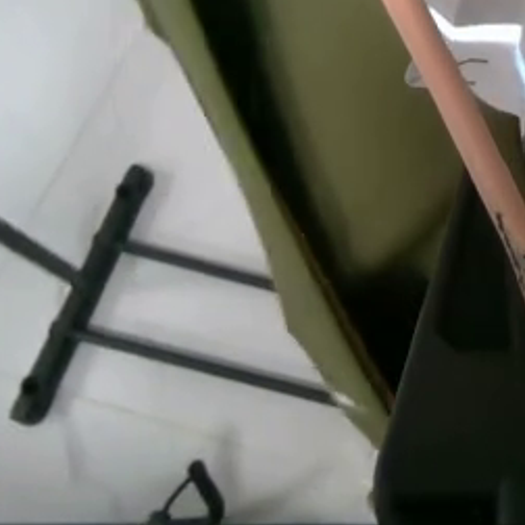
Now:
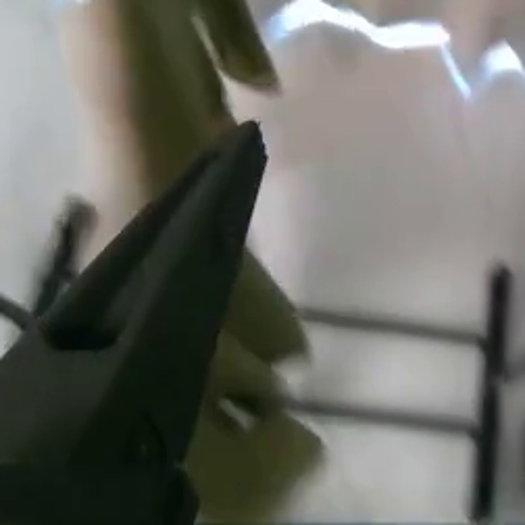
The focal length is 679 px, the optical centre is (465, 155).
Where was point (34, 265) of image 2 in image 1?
[93, 228]
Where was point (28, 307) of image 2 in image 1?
[80, 268]
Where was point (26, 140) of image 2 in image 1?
[91, 100]
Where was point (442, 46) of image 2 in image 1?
[514, 44]
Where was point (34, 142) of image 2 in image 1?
[99, 103]
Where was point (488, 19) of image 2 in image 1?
out of view
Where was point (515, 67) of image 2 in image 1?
out of view
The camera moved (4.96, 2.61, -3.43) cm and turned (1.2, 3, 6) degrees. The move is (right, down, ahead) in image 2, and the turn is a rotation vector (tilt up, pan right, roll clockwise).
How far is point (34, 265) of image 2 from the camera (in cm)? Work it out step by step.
In image 1: (93, 228)
Lens distortion: too large to triangulate
Depth by eye ≈ 107.5 cm
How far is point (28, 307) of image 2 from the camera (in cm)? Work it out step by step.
In image 1: (80, 268)
Lens distortion: too large to triangulate
Depth by eye ≈ 104.7 cm
